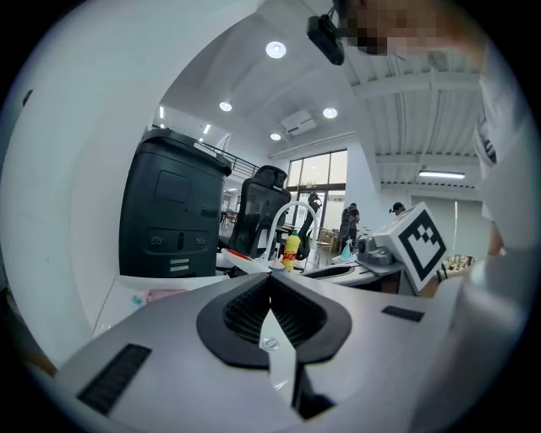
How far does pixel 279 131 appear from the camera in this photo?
17.541 ft

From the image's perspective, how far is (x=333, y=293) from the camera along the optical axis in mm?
68

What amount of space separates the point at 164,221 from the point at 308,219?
4.245 ft

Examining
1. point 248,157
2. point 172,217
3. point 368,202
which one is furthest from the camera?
point 248,157

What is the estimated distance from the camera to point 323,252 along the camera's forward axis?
126.31 inches

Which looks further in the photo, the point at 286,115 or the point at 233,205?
the point at 233,205

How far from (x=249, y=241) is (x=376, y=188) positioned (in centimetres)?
469.9

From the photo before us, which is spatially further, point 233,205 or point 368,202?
point 233,205

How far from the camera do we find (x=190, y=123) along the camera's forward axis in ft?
14.138

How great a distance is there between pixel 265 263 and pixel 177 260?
0.450 m

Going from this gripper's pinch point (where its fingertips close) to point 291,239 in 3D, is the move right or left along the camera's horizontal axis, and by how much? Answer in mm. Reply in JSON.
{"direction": "right", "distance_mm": 87}

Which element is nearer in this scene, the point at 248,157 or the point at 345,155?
the point at 345,155

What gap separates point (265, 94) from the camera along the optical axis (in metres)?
3.498

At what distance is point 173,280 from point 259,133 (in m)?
6.808

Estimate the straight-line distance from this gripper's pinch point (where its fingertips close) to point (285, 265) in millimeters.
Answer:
454

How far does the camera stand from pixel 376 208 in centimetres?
364.2

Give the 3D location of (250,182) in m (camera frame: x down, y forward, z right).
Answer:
(-0.216, 0.887, -0.131)

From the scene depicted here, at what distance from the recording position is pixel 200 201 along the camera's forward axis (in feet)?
2.023

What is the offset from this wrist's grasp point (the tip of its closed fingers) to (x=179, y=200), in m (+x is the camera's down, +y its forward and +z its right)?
(-0.111, 0.409, -0.422)

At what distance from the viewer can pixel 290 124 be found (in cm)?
475.3

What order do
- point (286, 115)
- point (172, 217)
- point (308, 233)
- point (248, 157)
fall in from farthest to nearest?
point (248, 157) → point (286, 115) → point (308, 233) → point (172, 217)

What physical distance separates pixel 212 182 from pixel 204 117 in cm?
599.3

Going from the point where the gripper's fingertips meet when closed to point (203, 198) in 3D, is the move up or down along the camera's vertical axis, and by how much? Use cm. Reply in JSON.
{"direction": "up", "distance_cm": 12.9}

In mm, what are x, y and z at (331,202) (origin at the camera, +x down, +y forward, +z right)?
(-422, 5035, 2635)

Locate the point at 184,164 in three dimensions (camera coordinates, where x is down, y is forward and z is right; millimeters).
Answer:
(-227, 516, -397)

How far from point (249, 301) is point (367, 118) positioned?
2.520 metres

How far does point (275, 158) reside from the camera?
6.837 metres
